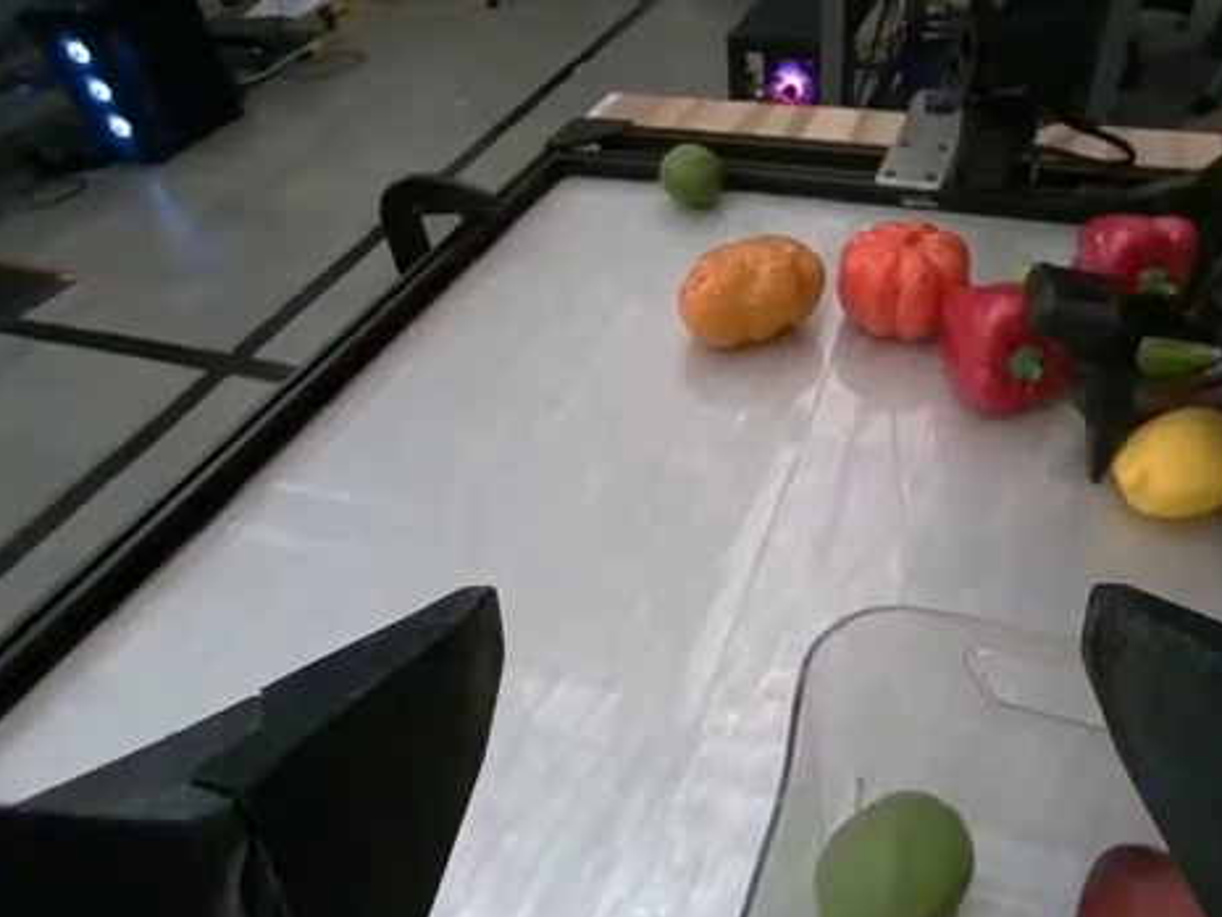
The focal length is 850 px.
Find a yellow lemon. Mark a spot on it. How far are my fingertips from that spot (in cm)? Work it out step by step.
Where the fingertips would meet: pixel (794, 630), depth: about 11.0 cm
Yellow lemon: pixel (1183, 458), depth: about 38.9 cm
Forward = object depth - fingertip depth = 38.9 - 11.0 = 27.9 cm
Right of the fingertips: about 20.5 cm
Down from the fingertips: about -3.0 cm
Straight-line distance = sqrt(forward^2 + right^2 + down^2) = sqrt(27.9^2 + 20.5^2 + (-3.0)^2) = 34.8 cm
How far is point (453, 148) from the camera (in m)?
3.011
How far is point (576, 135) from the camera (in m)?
0.766
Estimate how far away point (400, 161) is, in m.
2.965
